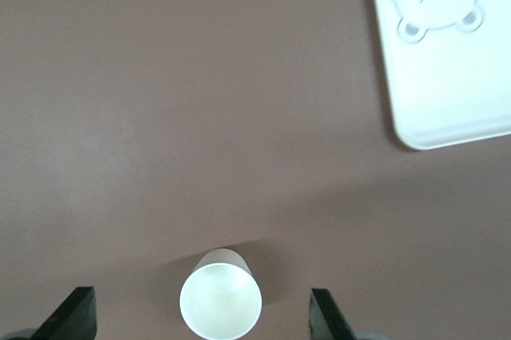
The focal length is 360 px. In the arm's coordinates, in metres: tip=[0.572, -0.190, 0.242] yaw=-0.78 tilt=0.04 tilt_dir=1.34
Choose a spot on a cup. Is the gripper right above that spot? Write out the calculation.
Cup: pixel (220, 297)
Where the gripper would land: (221, 213)
Offset right in the image ≈ -0.002 m
Offset up in the image ≈ -0.096 m
Image right, in the arm's axes = (cos(yaw), sin(yaw)) = (cos(-0.78), sin(-0.78)) = (0.711, -0.703)
Image up, in the arm's axes = (-sin(yaw), cos(yaw)) = (0.703, 0.711)
Move = offset right * image right + offset up * image up = -0.002 * (0.711, -0.703) + (-0.096) * (0.703, 0.711) = (-0.069, -0.067) m
Target = tip + move = (0.572, -0.190) + (-0.069, -0.067) = (0.503, -0.257) m
Length of the move = sqrt((-0.069)^2 + (-0.067)^2) = 0.096 m
Lined up (within 0.02 m)? 0.096 >= 0.02, so no
